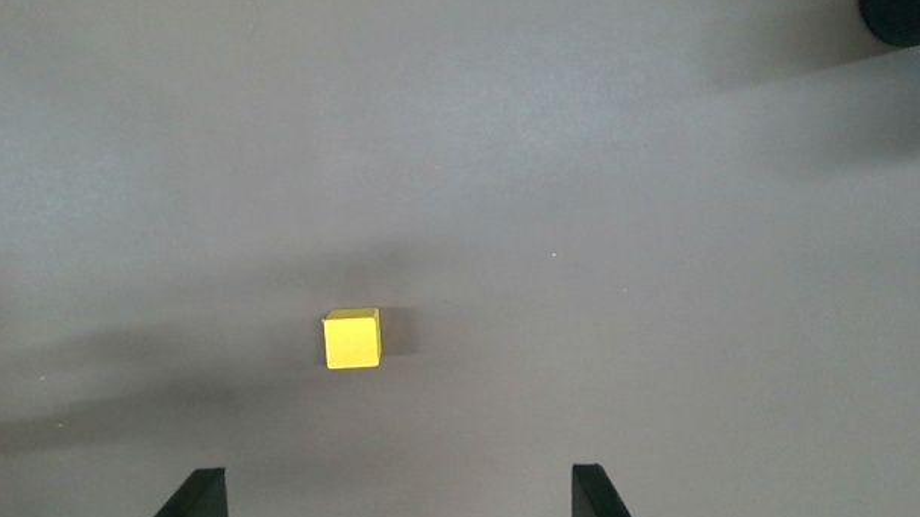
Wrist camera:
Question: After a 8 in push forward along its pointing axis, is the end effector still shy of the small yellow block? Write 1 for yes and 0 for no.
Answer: 1

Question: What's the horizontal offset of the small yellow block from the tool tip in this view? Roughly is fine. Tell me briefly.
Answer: Probably 3 in left.

